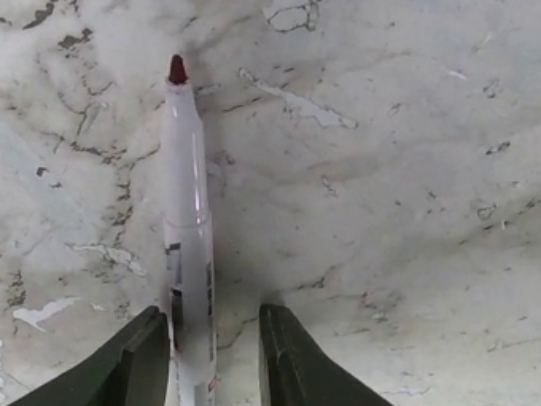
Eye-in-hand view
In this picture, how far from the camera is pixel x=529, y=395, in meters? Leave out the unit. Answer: 0.159
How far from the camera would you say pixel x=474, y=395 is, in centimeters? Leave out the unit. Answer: 16.1
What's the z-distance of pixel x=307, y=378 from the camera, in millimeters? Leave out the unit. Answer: 96
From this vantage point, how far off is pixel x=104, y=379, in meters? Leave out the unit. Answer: 0.093
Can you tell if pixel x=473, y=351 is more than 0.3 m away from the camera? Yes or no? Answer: no
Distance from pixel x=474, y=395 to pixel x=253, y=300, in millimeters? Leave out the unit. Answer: 65
